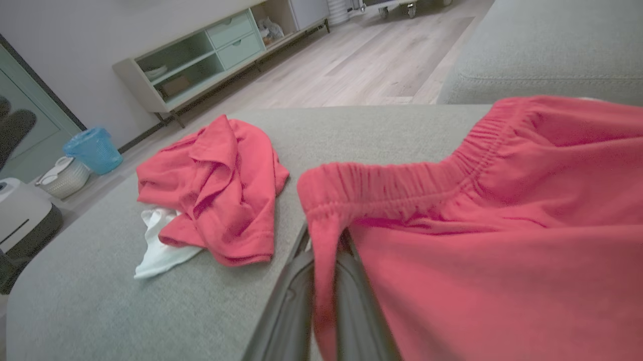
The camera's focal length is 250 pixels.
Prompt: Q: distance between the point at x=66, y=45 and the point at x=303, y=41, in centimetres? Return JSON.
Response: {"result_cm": 197.4}

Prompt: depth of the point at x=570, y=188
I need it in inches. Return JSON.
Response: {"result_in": 4.6}

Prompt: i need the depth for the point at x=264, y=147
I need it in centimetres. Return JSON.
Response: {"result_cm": 26.0}

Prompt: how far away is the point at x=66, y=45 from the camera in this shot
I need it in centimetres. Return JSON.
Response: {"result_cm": 139.2}

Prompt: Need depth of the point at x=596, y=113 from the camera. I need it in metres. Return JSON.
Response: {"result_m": 0.123}

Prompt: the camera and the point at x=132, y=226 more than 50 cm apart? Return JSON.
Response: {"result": false}

